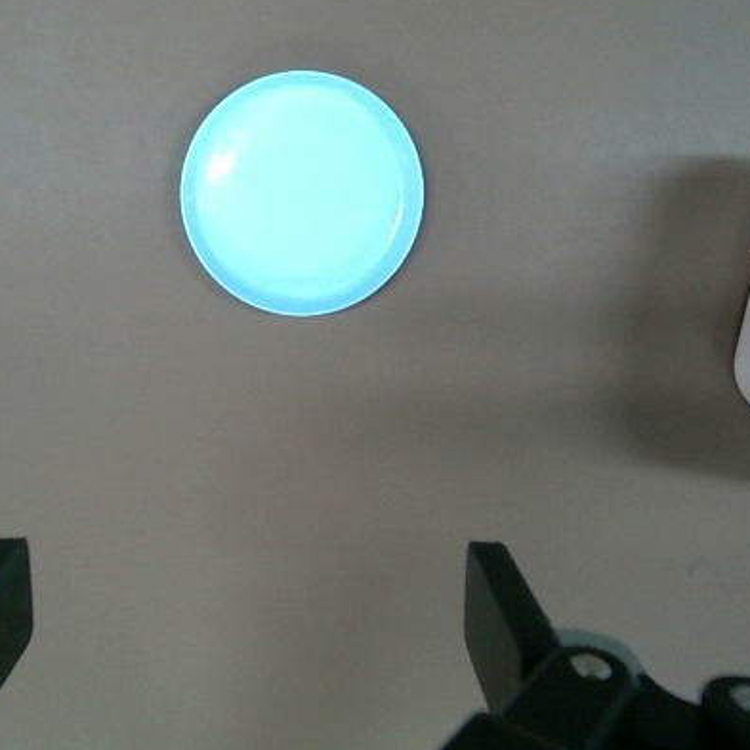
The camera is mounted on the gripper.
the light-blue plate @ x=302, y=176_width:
18 cm
